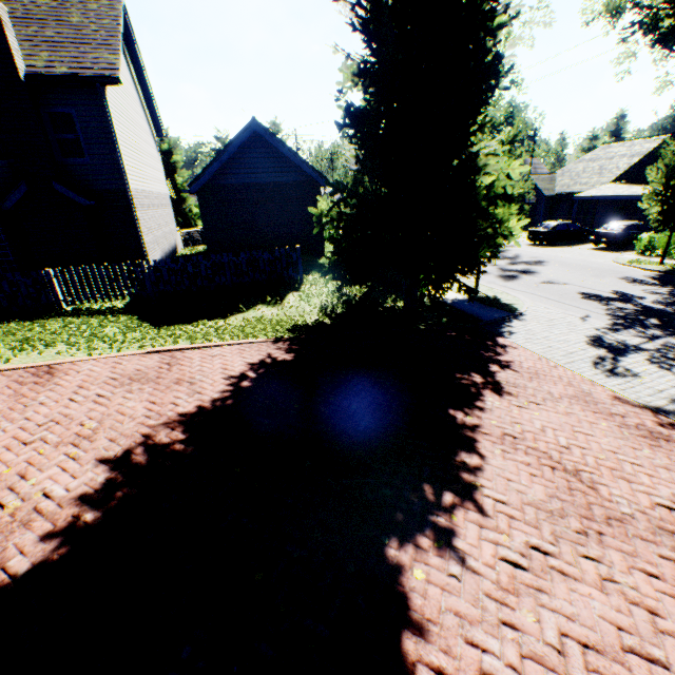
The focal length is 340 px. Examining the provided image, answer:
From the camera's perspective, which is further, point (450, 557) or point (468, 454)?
point (468, 454)

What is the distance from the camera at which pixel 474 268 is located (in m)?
9.16

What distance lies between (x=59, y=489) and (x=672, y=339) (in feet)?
47.2

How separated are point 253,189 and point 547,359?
41.0ft

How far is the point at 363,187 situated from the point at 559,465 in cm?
2554

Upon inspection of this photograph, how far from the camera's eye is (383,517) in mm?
4070

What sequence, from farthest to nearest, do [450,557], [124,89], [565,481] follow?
[124,89], [565,481], [450,557]

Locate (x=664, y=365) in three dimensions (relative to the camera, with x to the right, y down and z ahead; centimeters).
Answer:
(802, 68, 827)

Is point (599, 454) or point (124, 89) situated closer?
point (599, 454)

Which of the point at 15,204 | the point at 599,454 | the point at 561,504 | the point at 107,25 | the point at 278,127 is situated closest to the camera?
the point at 561,504

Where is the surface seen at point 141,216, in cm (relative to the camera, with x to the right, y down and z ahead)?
(-805, -497, 1388)

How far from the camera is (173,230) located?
2123cm

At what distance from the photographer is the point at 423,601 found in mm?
3207

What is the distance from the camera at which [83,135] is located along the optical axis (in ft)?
39.3

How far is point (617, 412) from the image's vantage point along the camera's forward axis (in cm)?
668

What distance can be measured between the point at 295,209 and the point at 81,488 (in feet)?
43.2

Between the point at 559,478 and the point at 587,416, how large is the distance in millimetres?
2347

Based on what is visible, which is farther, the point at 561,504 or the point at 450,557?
the point at 561,504

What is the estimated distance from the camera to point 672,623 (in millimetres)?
3158

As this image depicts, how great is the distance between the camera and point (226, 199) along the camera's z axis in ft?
46.0

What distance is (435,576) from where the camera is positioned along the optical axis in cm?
344

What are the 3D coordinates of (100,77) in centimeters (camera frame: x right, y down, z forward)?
(-800, -878, 1140)

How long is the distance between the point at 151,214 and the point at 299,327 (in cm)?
1055
